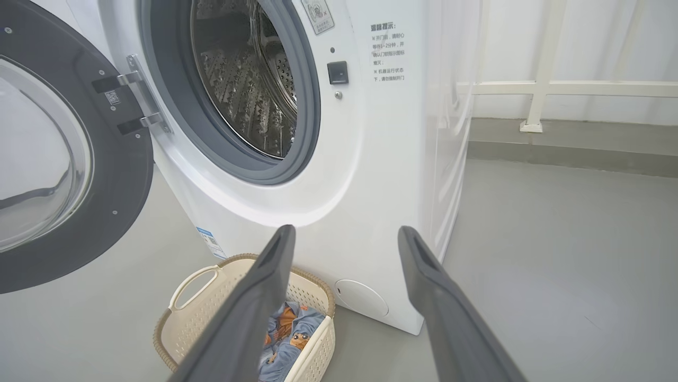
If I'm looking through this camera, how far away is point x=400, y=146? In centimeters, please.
Somewhere near 27.3cm.

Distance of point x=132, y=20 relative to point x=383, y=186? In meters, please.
About 0.464m apart.

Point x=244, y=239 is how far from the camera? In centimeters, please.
Approximately 58.3cm.

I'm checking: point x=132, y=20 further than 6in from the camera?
Yep.

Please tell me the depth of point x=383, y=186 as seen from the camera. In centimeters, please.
About 31.2cm from the camera.

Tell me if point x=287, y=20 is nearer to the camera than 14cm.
Nope.

